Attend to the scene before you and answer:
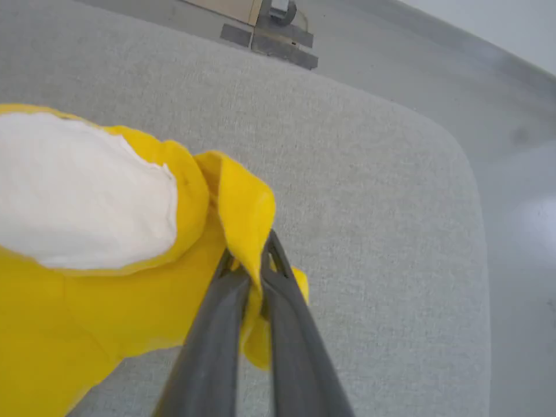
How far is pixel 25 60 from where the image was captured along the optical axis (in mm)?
179

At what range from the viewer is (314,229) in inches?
8.63

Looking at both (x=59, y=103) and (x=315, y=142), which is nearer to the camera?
(x=59, y=103)

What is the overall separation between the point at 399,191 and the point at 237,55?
0.186 m

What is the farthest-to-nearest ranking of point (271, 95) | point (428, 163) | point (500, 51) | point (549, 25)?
point (500, 51) > point (549, 25) > point (428, 163) > point (271, 95)

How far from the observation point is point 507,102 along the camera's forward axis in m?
0.961

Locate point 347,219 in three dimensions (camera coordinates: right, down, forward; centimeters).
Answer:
(5.4, 0.8, 23.3)

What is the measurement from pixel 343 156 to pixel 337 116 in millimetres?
41

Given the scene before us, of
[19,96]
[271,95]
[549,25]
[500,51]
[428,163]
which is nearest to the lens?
[19,96]

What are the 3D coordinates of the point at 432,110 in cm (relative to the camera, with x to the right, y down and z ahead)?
(42.5, -27.1, 83.8)

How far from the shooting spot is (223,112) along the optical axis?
22.2 cm

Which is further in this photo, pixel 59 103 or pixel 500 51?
pixel 500 51

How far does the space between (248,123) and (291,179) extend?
0.057m

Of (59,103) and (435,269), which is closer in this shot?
(59,103)

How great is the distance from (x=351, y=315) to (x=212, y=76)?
215 millimetres

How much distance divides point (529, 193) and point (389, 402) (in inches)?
36.81

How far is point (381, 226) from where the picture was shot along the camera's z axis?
0.799 feet

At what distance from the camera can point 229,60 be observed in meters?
0.245

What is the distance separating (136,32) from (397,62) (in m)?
0.815

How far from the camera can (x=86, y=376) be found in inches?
5.39

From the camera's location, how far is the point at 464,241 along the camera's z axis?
27.9 centimetres

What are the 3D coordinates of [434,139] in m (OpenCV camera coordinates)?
(0.158, -0.071, 0.309)

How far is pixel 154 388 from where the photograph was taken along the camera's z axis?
0.511 feet
